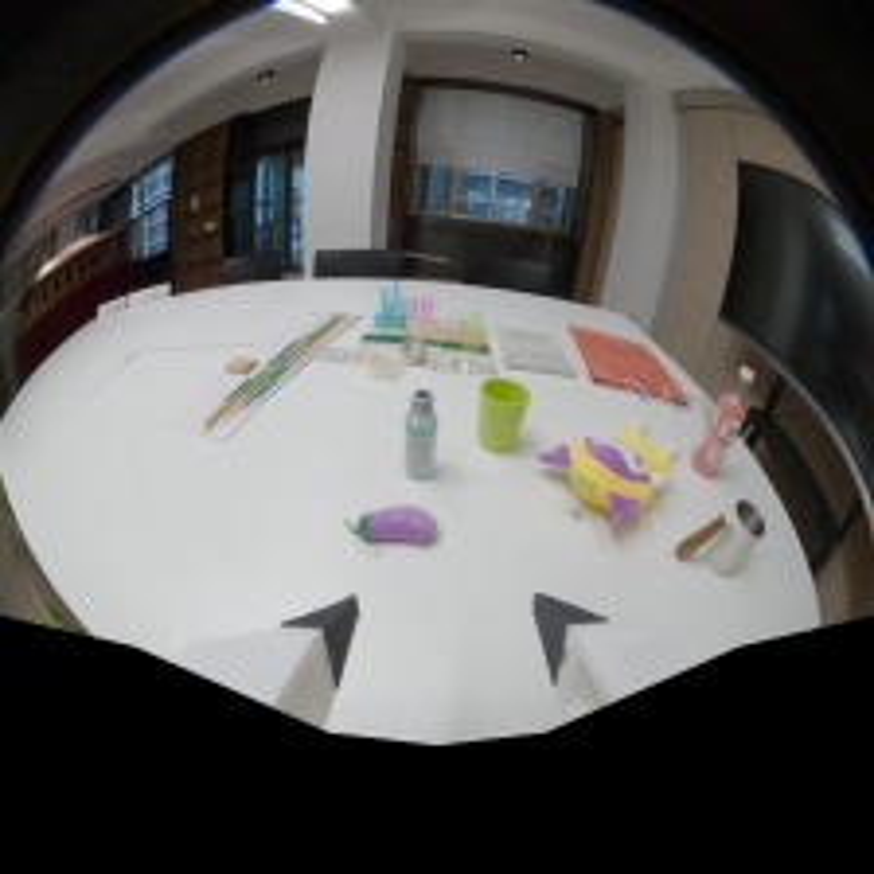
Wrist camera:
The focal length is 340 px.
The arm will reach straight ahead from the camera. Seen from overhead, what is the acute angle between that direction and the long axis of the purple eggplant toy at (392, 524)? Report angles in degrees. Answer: 86 deg.
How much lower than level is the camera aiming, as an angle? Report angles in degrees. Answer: 39 deg.
